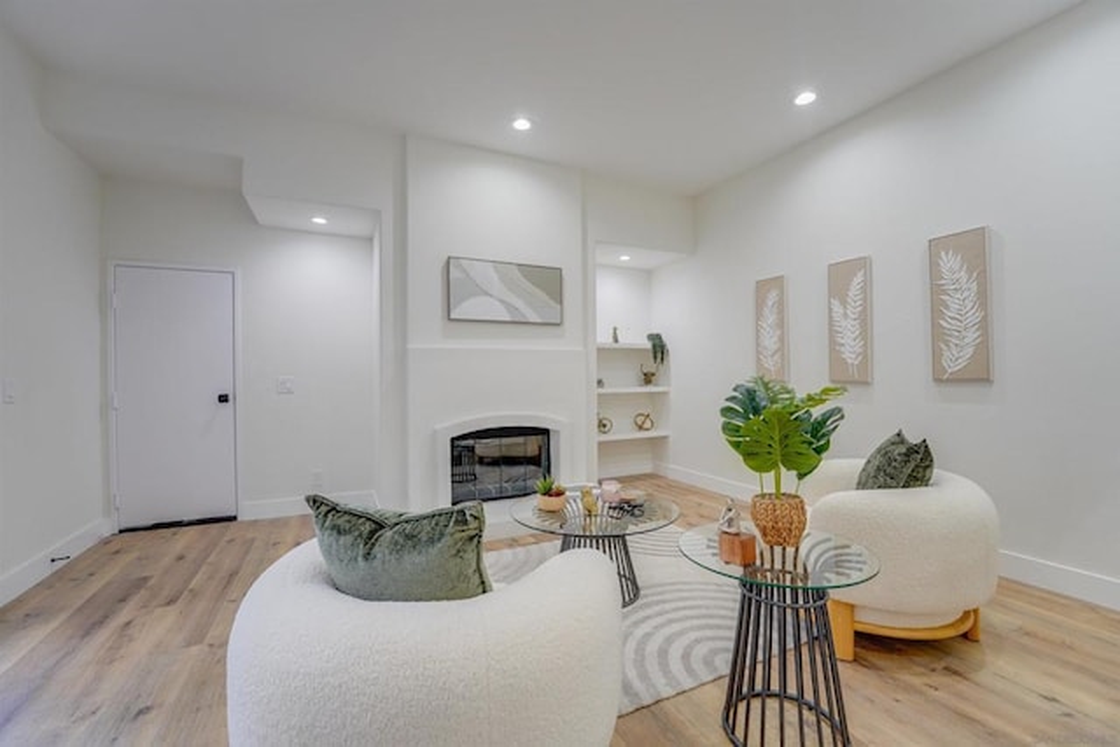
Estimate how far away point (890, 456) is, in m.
2.248
